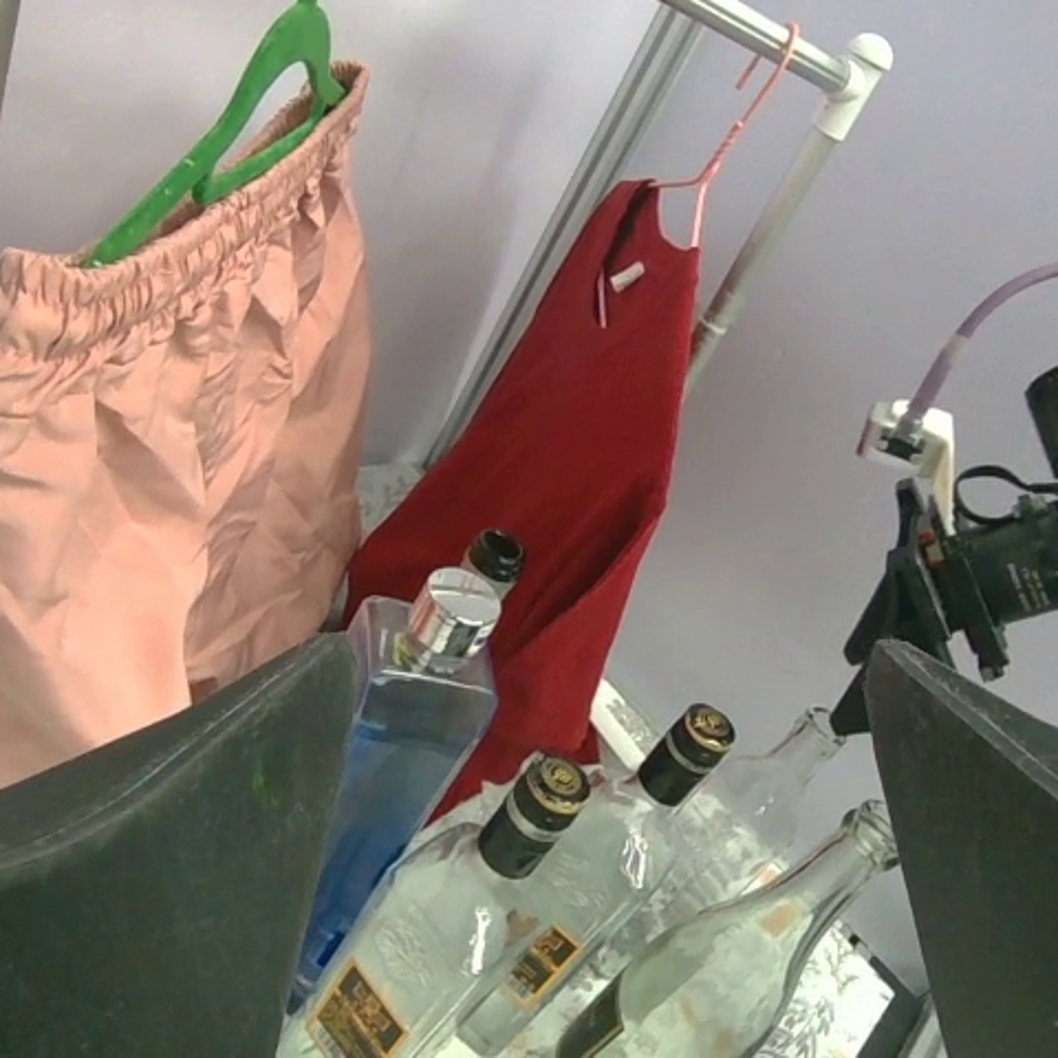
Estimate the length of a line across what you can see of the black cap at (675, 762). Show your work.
Physical span ≈ 5.9 cm
Opposite edges: (646, 792), (724, 714)
Span in the image = √((724 - 646)² + (792 - 714)²) = 110 px
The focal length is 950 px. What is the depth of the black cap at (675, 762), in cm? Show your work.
Depth = focal length · physical span / span in the image = 950 · 5.9 / 110 = 51.0 cm
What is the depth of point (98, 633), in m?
0.329
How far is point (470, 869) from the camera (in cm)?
42.2
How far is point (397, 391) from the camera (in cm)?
95.8
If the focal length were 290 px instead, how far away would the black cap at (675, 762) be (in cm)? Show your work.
Depth = focal length · physical span / span in the image = 290 · 5.9 / 110 = 15.6 cm
